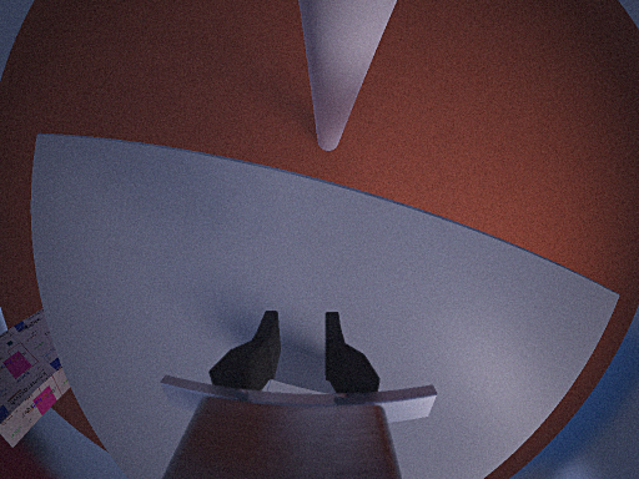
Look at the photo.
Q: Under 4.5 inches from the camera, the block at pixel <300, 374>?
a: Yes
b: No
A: b
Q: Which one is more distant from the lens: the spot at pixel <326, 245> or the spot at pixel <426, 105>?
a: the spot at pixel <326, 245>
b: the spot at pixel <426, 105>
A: b
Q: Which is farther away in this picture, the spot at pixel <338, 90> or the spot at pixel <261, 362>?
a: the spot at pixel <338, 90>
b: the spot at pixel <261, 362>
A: a
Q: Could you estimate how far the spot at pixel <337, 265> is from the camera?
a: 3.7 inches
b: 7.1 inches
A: b
